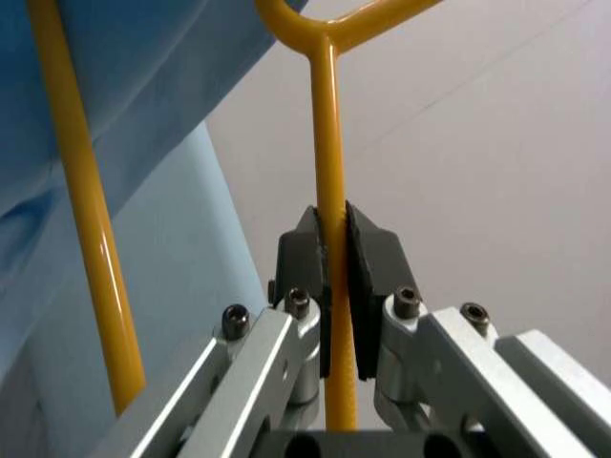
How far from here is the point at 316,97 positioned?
0.134 meters

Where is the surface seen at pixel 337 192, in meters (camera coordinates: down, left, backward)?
(-0.012, -0.015, -0.130)

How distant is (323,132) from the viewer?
13.2cm

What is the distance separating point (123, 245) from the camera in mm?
570

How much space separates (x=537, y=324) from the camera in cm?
55.3

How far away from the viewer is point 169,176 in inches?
23.44

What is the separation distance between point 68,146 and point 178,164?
509mm

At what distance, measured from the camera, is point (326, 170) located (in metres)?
0.130

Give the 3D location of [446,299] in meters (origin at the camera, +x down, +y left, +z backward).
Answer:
(0.095, -0.261, -0.561)

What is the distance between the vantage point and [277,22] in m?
0.138

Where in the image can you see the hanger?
(329, 143)

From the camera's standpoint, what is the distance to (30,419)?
0.476 meters
